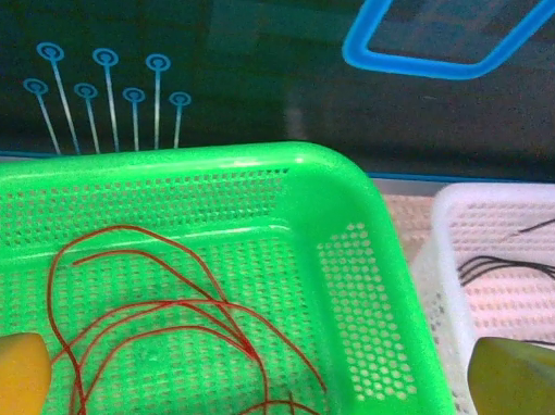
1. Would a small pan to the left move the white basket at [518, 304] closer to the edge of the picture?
Yes
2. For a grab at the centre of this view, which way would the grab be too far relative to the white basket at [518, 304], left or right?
Left
